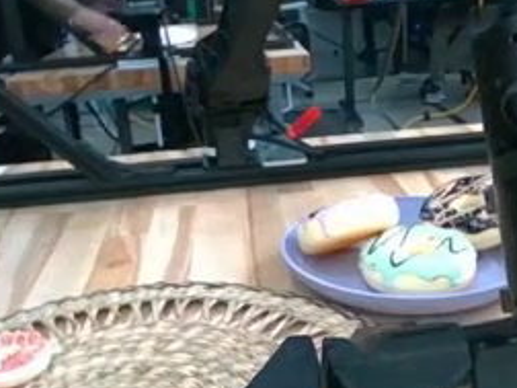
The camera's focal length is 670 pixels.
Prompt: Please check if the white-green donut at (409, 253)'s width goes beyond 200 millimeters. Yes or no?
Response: No

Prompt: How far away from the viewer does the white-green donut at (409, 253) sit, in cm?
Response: About 47.3 centimeters

